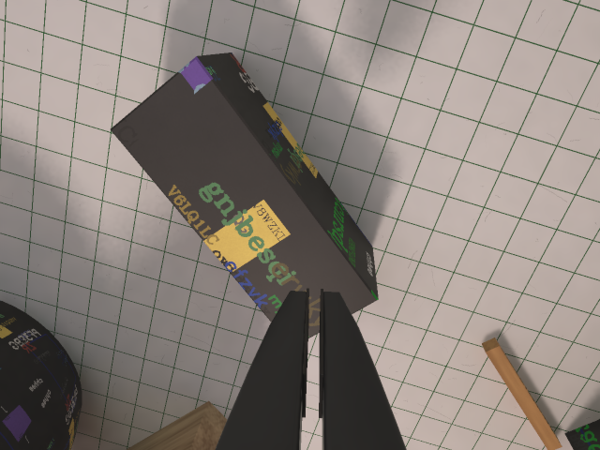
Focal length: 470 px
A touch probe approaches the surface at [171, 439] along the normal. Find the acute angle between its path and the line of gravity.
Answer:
90°.
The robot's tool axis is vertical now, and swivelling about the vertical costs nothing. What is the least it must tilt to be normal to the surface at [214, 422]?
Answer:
90°.
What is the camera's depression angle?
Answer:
68°.
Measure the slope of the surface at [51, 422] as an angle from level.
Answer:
80°.
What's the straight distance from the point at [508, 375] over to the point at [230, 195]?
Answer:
19.7 cm.
